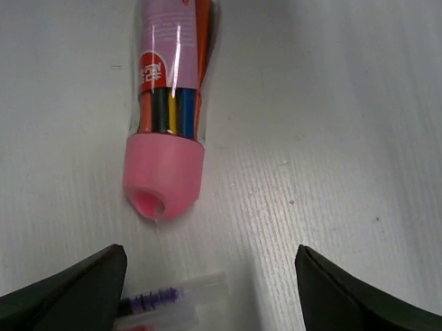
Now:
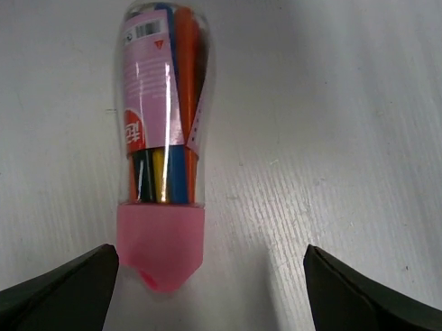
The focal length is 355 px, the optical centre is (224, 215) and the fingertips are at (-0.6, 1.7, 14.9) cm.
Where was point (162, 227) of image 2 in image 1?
[170, 155]
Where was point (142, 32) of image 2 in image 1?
out of view
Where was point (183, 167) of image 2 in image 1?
[192, 107]
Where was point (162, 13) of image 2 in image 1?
out of view
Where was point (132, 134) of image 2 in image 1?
[152, 73]
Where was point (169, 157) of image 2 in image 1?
[182, 97]
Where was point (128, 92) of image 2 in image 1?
[150, 38]
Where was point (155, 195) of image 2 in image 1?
[166, 127]
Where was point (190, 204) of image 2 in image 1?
[194, 139]
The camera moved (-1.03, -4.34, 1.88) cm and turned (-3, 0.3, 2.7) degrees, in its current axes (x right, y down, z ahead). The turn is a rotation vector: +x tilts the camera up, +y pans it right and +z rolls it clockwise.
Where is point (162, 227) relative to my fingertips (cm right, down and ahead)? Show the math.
Match in image 1: (170, 155)
Lens distortion: small
With the camera's turn undone = (170, 155) rotated by (3, -0.3, -2.7) degrees = (164, 138)
Parallax in y = 138 − 227 = -89 px
Pixels from centre = 138 − 215 = -77 px
Depth = (focal length × move down − pixels from centre × move ahead) / parallax = (355 × (-4.34) − (-77) × 1.88) / (-89) = (-1540.7 − (-144.76)) / (-89) = -1395.94 / (-89) = 15.7 cm
Right of the camera = (x − centre x) × depth / focal length = (162 − 224) × 15.7 / 355 = -2.7 cm
Down from the camera = (y − centre y) × depth / focal length = (227 − 215) × 15.7 / 355 = 0.5 cm
Offset = (right, down, depth) − fingertips = (-2.7, 0.5, 15.7) − (-0.6, 1.7, 14.9) = (-2.1, -1.2, 0.8) cm
If I closed now, would that point be between the fingertips? maybe
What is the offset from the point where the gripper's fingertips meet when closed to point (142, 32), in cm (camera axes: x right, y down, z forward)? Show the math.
Match in image 1: out of view, so can't triangulate
Estimated depth ≈ 15.6 cm
Right of the camera ≈ -3.7 cm
Down from the camera ≈ -8.2 cm
Offset = (right, down, depth) − fingertips = (-3.7, -8.2, 15.6) − (-0.6, 1.7, 14.9) = (-3.1, -9.9, 0.7) cm
If I closed now, would that point be between the fingertips? no
